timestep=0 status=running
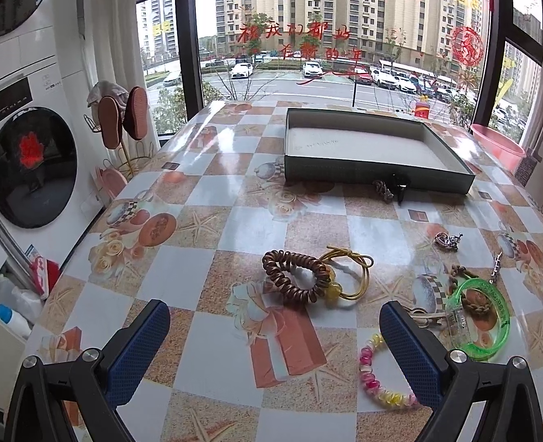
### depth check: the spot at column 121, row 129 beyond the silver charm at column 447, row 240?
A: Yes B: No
A: Yes

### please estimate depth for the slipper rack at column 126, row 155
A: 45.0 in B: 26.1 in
A: 45.0 in

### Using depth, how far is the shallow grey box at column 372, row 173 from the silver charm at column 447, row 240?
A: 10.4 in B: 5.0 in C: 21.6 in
B: 5.0 in

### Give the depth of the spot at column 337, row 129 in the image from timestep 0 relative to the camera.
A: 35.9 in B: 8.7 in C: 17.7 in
C: 17.7 in

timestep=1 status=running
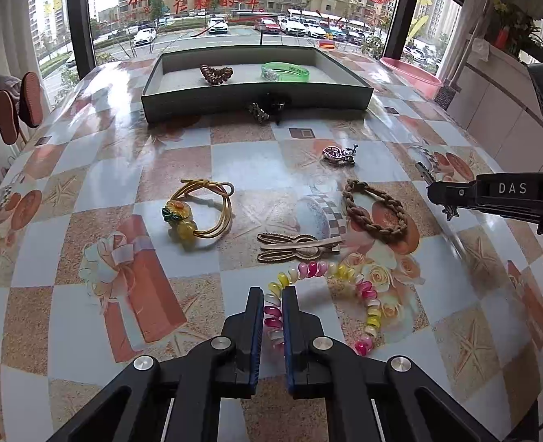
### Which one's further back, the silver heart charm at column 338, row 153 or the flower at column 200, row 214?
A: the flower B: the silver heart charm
B: the silver heart charm

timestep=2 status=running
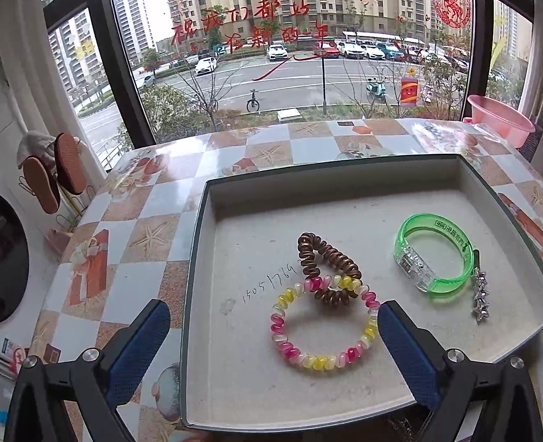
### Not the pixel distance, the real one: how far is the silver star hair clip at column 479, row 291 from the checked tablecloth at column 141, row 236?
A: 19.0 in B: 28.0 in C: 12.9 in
C: 12.9 in

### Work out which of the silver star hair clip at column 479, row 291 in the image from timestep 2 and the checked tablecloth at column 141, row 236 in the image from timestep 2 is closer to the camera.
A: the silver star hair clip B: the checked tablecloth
A: the silver star hair clip

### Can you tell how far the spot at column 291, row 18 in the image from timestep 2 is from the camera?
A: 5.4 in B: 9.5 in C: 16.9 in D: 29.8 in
D: 29.8 in

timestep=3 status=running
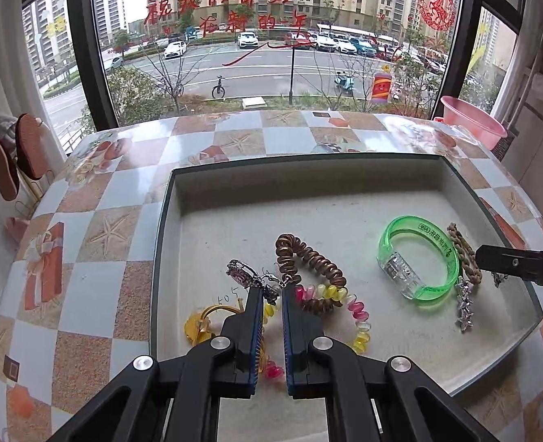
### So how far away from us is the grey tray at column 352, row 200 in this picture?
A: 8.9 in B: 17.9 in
A: 8.9 in

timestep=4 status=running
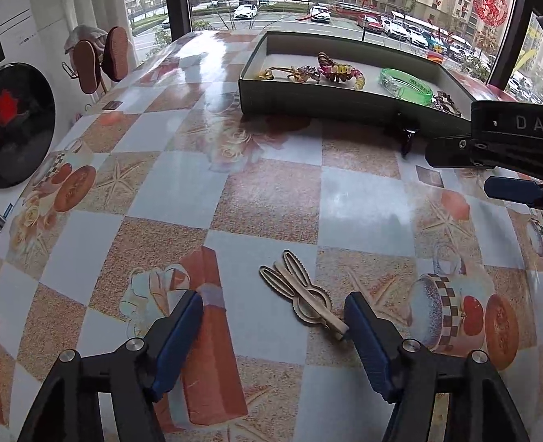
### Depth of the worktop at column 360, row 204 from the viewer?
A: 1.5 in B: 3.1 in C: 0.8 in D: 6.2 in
D: 6.2 in

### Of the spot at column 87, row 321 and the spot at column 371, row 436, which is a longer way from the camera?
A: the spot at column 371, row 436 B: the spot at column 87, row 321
B: the spot at column 87, row 321

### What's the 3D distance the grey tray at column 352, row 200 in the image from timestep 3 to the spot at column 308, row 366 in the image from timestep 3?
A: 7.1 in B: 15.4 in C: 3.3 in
A: 7.1 in

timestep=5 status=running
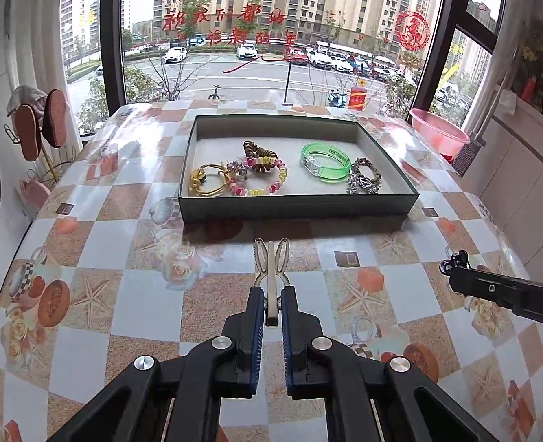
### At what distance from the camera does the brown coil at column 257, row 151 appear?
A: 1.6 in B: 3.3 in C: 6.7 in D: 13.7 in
D: 13.7 in

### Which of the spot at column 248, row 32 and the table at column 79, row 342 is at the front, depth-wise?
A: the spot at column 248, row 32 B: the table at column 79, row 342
B: the table at column 79, row 342

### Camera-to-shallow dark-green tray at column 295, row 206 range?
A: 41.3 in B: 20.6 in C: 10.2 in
C: 10.2 in

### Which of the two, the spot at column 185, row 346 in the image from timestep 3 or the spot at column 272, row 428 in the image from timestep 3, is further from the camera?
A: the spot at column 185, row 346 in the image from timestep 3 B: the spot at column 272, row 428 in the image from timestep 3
A: the spot at column 185, row 346 in the image from timestep 3

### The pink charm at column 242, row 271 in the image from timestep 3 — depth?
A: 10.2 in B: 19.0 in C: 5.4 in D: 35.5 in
C: 5.4 in

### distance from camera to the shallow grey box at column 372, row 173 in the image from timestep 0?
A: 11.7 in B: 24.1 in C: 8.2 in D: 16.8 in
A: 11.7 in

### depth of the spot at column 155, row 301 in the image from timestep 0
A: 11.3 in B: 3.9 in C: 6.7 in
B: 3.9 in

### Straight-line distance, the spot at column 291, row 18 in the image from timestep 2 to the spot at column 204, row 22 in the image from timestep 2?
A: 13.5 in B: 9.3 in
A: 13.5 in

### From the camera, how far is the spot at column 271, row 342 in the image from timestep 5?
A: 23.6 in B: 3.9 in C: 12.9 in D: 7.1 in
D: 7.1 in

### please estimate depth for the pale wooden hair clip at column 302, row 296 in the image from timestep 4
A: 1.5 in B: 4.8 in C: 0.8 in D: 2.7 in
B: 4.8 in

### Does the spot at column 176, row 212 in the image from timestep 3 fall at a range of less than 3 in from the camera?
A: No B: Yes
A: No

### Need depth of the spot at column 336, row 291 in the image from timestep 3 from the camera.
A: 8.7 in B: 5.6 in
B: 5.6 in

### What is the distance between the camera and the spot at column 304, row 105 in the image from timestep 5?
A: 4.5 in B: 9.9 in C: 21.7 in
C: 21.7 in

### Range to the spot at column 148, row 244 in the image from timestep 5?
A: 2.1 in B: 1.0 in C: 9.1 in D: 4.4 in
C: 9.1 in

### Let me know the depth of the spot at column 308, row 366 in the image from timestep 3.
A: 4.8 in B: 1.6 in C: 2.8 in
C: 2.8 in

